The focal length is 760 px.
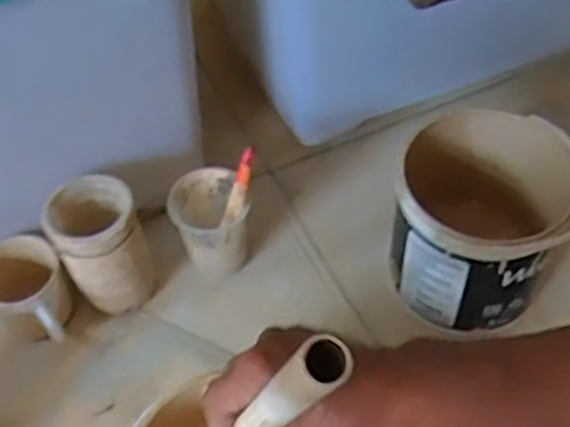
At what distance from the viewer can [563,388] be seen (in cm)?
39.4

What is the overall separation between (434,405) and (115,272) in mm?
460

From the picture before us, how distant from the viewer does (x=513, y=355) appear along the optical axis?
0.415 metres

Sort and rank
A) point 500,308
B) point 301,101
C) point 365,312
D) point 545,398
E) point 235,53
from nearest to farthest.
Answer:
point 545,398 → point 500,308 → point 365,312 → point 301,101 → point 235,53

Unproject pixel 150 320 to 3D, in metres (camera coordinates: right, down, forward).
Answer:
(-0.154, 0.122, 0.866)

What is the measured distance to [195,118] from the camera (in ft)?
2.829

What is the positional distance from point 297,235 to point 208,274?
12.5cm

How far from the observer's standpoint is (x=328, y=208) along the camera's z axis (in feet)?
3.232

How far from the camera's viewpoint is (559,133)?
2.531 ft

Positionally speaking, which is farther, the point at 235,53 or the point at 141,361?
the point at 235,53

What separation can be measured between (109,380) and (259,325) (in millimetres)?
172

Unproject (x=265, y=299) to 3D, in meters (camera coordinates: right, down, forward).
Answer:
(-0.022, 0.097, 0.857)

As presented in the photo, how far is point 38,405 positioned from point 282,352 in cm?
47.3

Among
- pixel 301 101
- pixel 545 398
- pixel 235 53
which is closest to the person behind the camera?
pixel 545 398

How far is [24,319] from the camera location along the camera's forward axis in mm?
843

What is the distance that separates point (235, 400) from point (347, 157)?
62.5cm

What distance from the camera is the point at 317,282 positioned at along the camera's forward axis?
89.0cm

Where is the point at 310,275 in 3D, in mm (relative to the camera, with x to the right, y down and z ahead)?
(31, 74, 892)

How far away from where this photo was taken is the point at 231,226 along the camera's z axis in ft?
2.736

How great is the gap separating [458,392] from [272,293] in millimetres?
461

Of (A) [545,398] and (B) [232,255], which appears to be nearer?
(A) [545,398]

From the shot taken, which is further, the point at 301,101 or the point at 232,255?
the point at 301,101

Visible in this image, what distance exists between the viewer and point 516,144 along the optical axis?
813 millimetres
